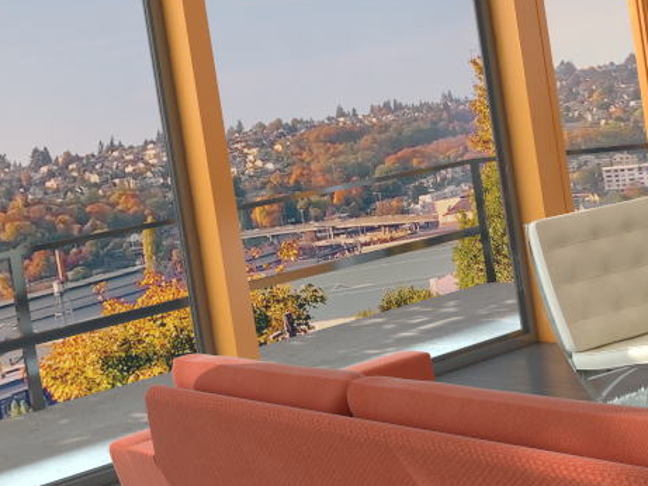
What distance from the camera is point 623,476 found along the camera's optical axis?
5.78 feet

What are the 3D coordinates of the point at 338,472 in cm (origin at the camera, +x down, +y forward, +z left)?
(42, 231, -2)

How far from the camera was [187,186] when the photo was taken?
530 cm

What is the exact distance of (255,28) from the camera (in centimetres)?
556

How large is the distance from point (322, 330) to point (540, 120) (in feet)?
5.37

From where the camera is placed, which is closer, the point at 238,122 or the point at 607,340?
the point at 607,340

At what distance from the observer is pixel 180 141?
5279 mm

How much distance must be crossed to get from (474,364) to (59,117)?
8.16 ft

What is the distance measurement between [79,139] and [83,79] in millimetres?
250

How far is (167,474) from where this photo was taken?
113 inches

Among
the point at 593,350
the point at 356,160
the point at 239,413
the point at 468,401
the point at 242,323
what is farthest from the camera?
the point at 356,160

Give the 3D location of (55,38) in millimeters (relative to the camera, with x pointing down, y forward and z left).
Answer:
(-826, 4961, 1085)

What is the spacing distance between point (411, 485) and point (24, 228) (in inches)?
121

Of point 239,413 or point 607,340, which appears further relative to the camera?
point 607,340

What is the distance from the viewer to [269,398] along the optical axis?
2.55m

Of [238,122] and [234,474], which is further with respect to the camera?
[238,122]

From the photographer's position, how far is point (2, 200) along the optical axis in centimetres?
482

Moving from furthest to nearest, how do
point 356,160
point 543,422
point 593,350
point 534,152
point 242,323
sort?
point 534,152 → point 356,160 → point 242,323 → point 593,350 → point 543,422

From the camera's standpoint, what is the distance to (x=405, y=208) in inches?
240

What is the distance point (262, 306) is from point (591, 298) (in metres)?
1.54

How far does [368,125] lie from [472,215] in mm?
798

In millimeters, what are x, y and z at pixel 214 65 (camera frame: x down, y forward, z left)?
(-747, 5192, 461)

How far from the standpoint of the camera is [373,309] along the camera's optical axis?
5.96 meters
